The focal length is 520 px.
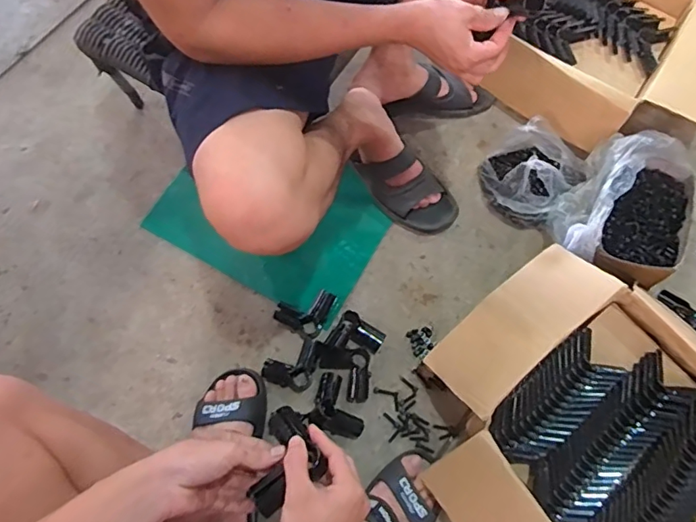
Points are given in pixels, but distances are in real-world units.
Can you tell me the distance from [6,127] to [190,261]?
451 mm

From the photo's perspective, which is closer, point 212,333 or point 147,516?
point 147,516

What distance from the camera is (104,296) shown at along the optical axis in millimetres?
919

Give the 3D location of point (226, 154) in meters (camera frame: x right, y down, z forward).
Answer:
(-0.134, -0.118, 0.575)

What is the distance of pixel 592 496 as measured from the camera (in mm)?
700

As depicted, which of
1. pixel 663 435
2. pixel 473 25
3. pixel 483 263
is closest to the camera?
pixel 473 25

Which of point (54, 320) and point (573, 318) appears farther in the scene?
point (54, 320)

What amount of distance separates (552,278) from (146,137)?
2.575 ft

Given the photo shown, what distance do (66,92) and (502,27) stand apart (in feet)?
2.79

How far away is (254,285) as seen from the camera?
3.061 feet

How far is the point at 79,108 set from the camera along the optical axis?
40.43 inches

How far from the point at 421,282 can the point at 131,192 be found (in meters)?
0.56

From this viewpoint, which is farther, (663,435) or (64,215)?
(64,215)

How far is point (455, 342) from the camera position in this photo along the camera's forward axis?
0.80 m

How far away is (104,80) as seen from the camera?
1.03 metres

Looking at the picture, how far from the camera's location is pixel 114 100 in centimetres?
102.7

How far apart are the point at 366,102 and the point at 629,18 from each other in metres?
0.53

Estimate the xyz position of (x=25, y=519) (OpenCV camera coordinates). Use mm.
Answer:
(-282, 226, 473)

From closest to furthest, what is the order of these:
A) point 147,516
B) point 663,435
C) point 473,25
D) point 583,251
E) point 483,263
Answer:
point 147,516
point 473,25
point 663,435
point 583,251
point 483,263

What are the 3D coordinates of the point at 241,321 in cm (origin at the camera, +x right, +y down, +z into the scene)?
(-18.1, 10.3, 89.5)

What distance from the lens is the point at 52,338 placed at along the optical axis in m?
0.90

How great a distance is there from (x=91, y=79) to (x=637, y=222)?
106.1cm

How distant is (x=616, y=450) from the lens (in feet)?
2.33
